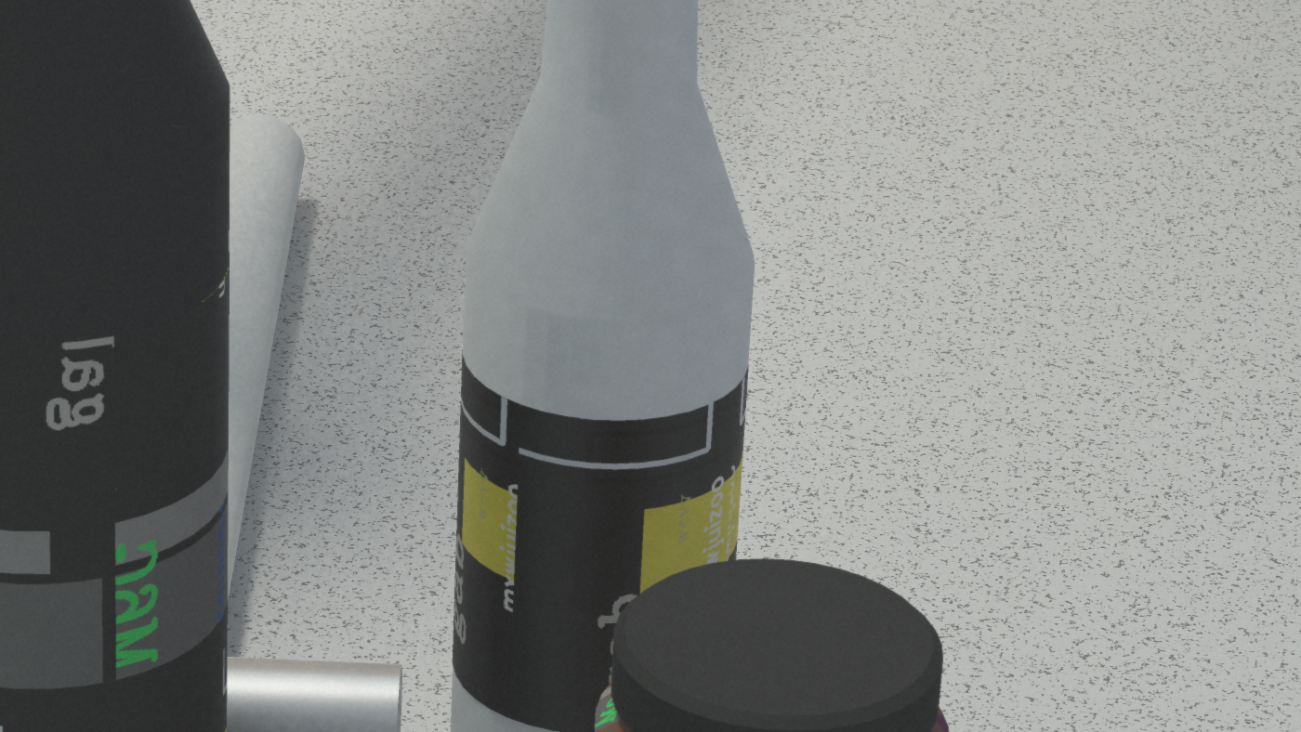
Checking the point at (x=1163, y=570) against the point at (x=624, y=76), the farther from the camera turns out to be the point at (x=1163, y=570).
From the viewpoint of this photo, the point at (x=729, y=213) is 91 centimetres away.
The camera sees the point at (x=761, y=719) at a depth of 80 centimetres.
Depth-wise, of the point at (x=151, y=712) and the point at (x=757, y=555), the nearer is the point at (x=151, y=712).
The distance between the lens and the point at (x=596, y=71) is 89 centimetres.
